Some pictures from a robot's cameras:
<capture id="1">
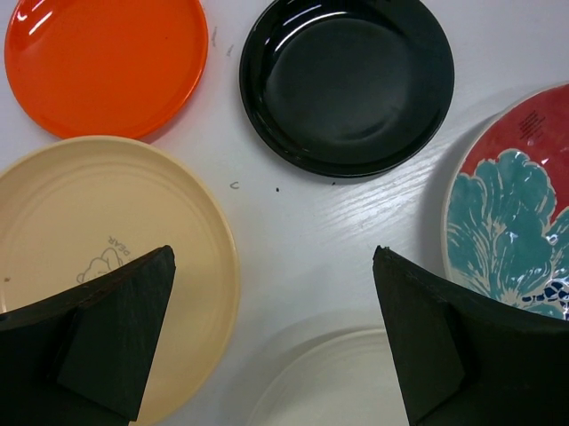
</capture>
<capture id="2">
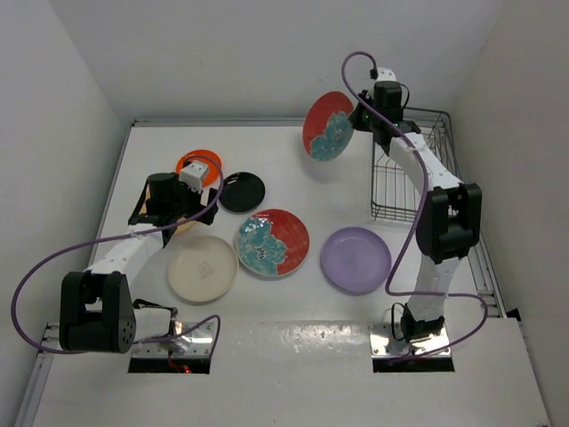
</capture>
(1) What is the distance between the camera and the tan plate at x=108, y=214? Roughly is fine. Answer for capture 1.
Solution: 0.26 metres
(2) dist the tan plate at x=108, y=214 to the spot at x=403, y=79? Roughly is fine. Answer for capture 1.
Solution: 0.24 metres
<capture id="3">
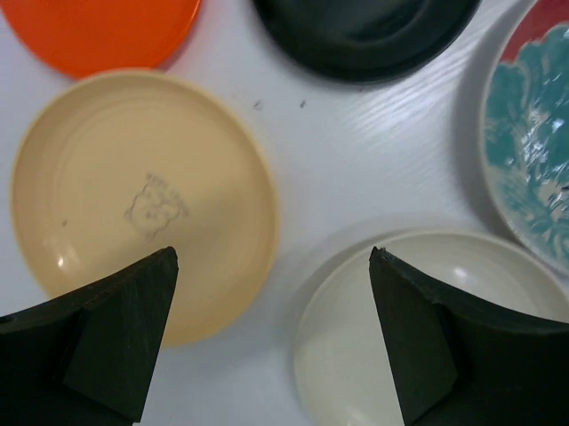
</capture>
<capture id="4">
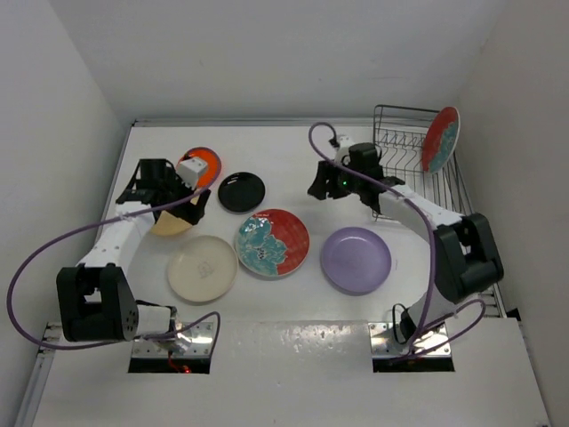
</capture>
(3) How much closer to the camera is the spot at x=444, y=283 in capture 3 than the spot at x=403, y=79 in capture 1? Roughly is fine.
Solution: 0.15 metres
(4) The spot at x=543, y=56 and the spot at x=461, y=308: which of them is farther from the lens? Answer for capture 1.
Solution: The spot at x=543, y=56
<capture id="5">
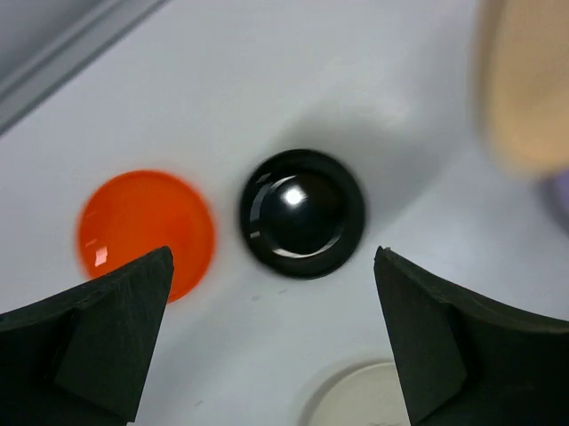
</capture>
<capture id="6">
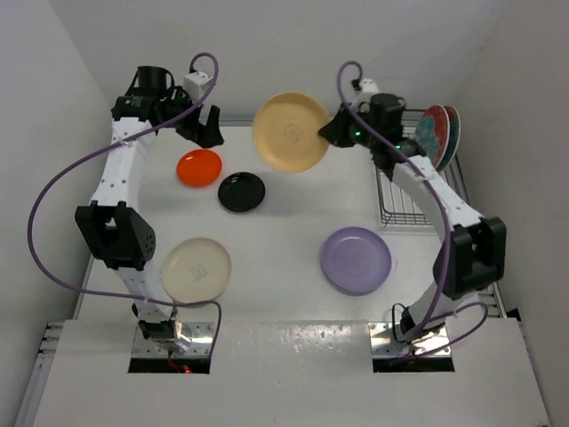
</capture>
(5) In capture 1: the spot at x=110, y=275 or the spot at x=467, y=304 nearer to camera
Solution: The spot at x=467, y=304
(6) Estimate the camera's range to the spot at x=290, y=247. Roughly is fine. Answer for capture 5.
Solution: 0.40 metres
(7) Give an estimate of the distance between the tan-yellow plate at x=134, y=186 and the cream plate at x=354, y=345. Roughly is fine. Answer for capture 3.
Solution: 0.21 metres
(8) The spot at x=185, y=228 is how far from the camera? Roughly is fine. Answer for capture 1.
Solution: 0.25 metres
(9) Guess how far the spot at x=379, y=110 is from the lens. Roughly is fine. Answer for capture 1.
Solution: 0.25 metres
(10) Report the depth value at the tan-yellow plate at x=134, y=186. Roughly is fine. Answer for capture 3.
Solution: 0.27 metres
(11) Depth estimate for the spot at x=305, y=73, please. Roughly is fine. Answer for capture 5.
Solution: 0.42 metres
